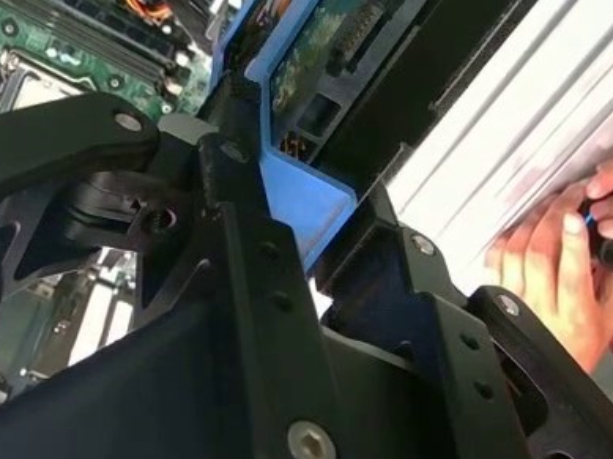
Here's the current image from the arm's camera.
Looking through the camera, the point at (63, 328) is about 44.1 cm away.
Measured from the camera, the point at (356, 21) is 12.0 cm away.
The point at (213, 368) lies at a distance from the point at (356, 21) of about 7.4 cm.
The point at (237, 270) has a depth from the camera of 8.5 cm.
The camera is separated from the point at (320, 279) by 14.3 cm.
Between the point at (325, 183) and the point at (267, 117), the distance is 2.4 cm.
From the look of it, the point at (325, 183) is 12.4 cm from the camera.
The distance between the camera and the point at (213, 368) comes out to 7.9 cm.
